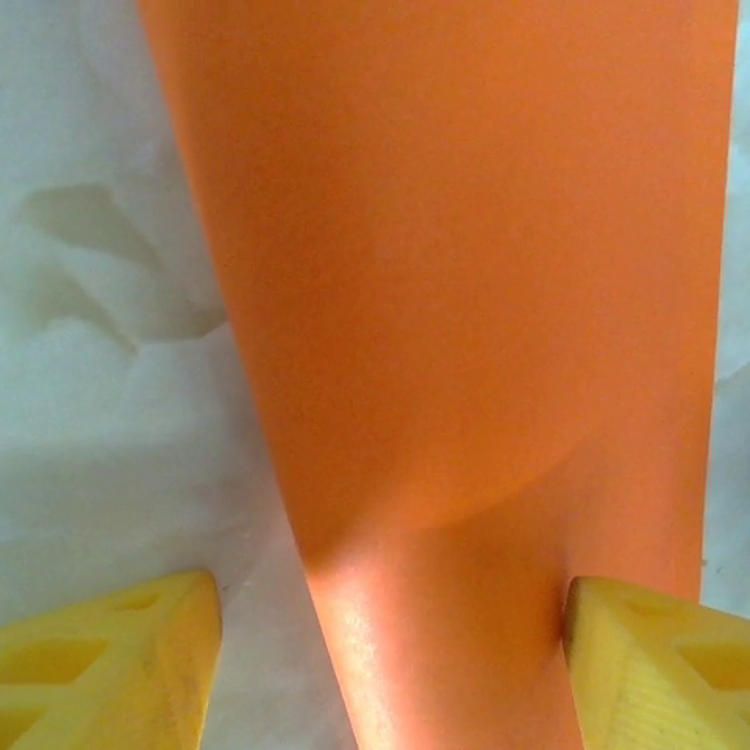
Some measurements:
How far forward must the end effector still travel before its fingertips draw even with the orange sheet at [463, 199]? Give it in centimeters. Roughly is fine. Use a full sentence.
Answer: Measured along the approach axis, the fingertips are short of the orange sheet by 2 centimeters.
What vertical offset, in the gripper frame, lies between the orange sheet and the gripper's approach axis? Give it in centimeters. Roughly is fine. Use a full sentence.
Answer: Measured in the wrist cam image, the orange sheet's vertical distance from the end effector's aim line is 6 centimeters up.
How far should you strafe to line up with the orange sheet? Give it in centimeters. Roughly is fine. Use a full sentence.
Answer: The side-to-side move that centers the gripper on the orange sheet is 1 centimeter to the right.
